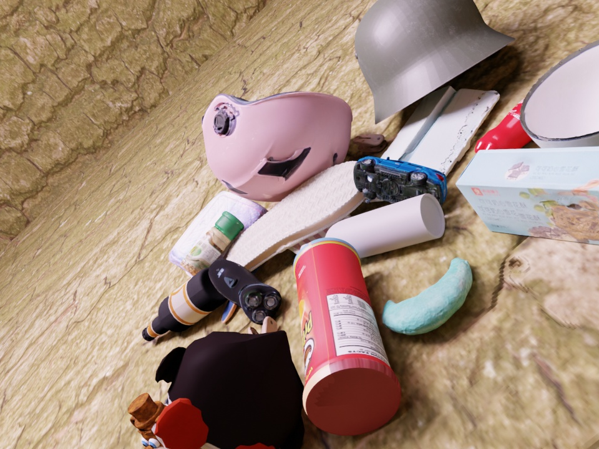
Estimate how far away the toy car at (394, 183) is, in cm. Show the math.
Edge pixels: (353, 176), (447, 188)
Real size across the view ≈ 11.5 cm
Size in the image = √((447 - 353)² + (188 - 176)²) = 95 px
Focal length ≈ 570 px
Distance from the camera = focal length × real size / size in the image = 570 × 11.5 / 95 = 69.0 cm
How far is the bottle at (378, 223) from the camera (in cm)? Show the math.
Edge pixels: (325, 238), (441, 207)
Real size across the view ≈ 14.7 cm
Size in the image = √((441 - 325)² + (238 - 207)²) = 120 px
Distance from the camera = focal length × real size / size in the image = 570 × 14.7 / 120 = 69.8 cm
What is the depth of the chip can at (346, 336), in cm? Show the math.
Edge pixels: (341, 240), (354, 435)
Real size across the view ≈ 20.0 cm
Size in the image = √((354 - 341)² + (435 - 240)²) = 195 px
Distance from the camera = focal length × real size / size in the image = 570 × 20.0 / 195 = 58.5 cm
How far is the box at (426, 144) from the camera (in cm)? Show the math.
Edge pixels: (358, 189), (499, 94)
Real size across the view ≈ 23.0 cm
Size in the image = √((499 - 358)² + (189 - 94)²) = 170 px
Distance from the camera = focal length × real size / size in the image = 570 × 23.0 / 170 = 77.1 cm
